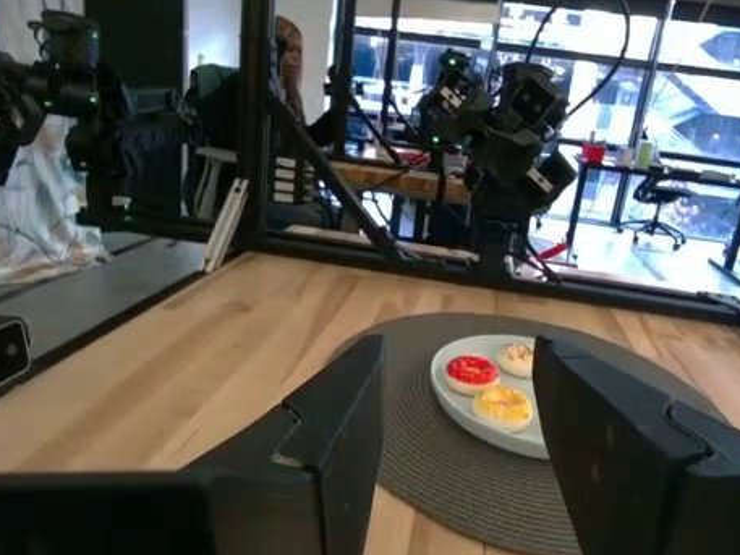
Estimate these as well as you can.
Pixel (334, 295) sits 67.0 cm from the camera.
Relative to the camera, pixel (617, 523) sits at a depth of 7.3 cm.
The z-distance from the camera to pixel (20, 224) is 288.0 cm.
Looking through the camera, pixel (431, 368) is about 47.5 cm away.
Relative to the camera, pixel (457, 97) is deeper than pixel (371, 528) by 26.7 cm.
The distance from the camera to pixel (344, 309) is 63.1 cm.
